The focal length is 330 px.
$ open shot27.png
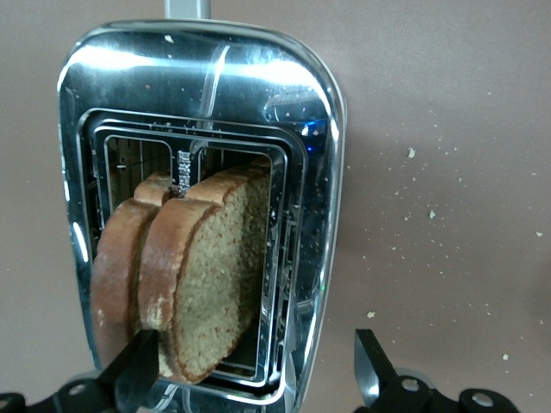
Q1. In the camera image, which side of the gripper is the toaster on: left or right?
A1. left

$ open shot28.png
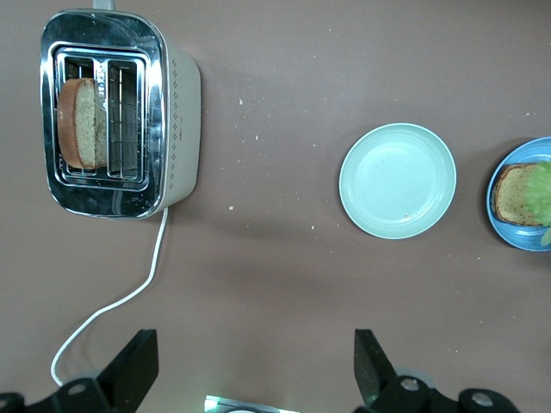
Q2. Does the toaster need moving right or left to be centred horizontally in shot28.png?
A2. right

